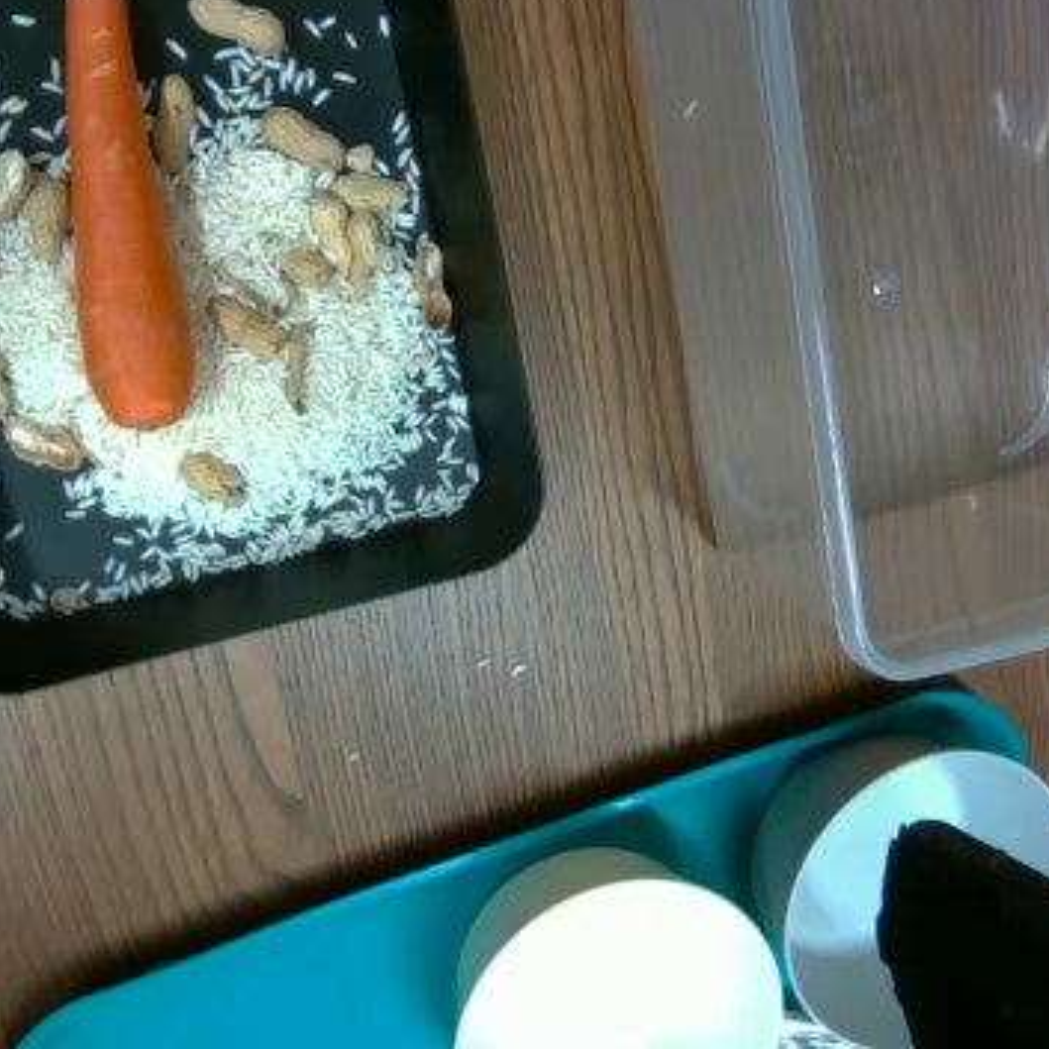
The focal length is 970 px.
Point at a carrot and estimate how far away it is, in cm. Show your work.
Location: (123, 215)
Edges: (76, 208), (161, 198)
Span in the image = √((161 − 76)² + (208 − 198)²) = 86 px
Real span ≈ 2.3 cm
Distance = focal length × real span / span in the image = 970 × 2.3 / 86 = 25.9 cm
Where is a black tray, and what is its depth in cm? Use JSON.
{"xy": [13, 619], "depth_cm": 30.5}
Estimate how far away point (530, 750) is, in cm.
35.6
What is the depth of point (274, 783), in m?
0.338
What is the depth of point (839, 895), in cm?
38.9
